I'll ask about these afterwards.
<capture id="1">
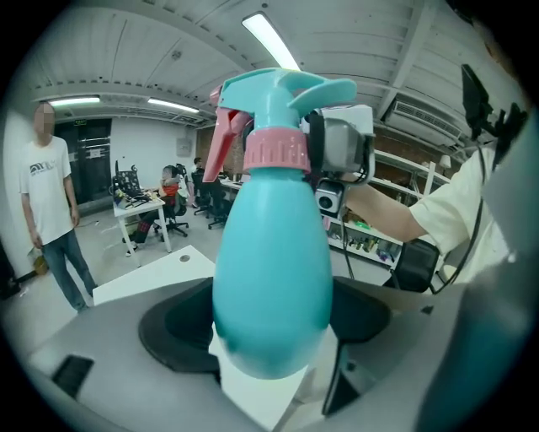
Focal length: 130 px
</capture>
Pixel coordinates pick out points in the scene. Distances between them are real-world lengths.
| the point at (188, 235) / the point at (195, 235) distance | 12 cm |
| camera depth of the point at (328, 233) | 251 cm |
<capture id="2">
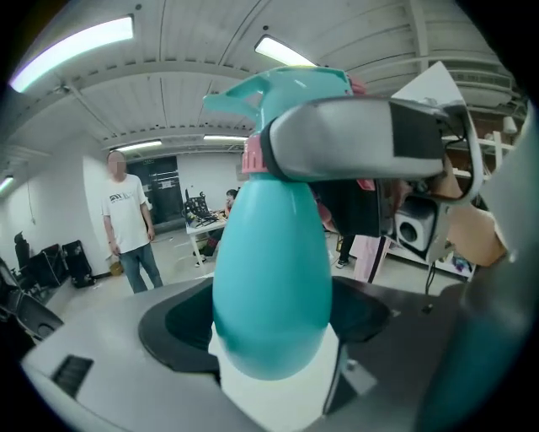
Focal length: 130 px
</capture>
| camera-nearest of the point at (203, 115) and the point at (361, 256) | the point at (361, 256) |
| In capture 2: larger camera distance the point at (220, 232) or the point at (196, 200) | the point at (220, 232) |
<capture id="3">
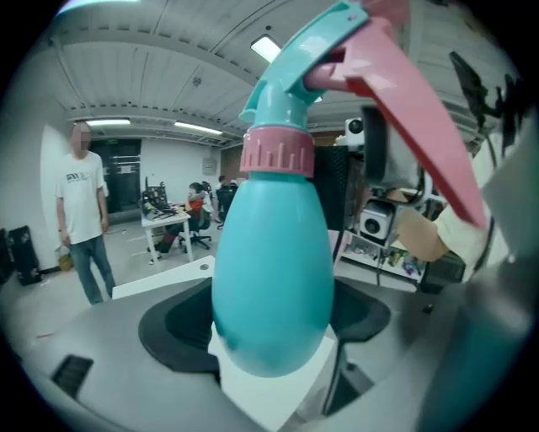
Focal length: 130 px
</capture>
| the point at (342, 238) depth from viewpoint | 118 cm |
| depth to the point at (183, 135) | 361 cm |
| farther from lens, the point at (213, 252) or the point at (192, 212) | the point at (213, 252) |
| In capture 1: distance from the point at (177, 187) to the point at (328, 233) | 291 cm |
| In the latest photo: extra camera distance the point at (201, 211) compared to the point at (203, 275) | 142 cm |
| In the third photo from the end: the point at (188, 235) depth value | 214 cm |
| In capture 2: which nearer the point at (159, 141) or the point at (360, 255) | the point at (360, 255) |
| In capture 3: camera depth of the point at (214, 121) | 313 cm |
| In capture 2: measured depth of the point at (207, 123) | 272 cm |
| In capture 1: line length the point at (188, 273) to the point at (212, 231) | 202 cm |
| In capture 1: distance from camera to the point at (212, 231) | 242 cm |
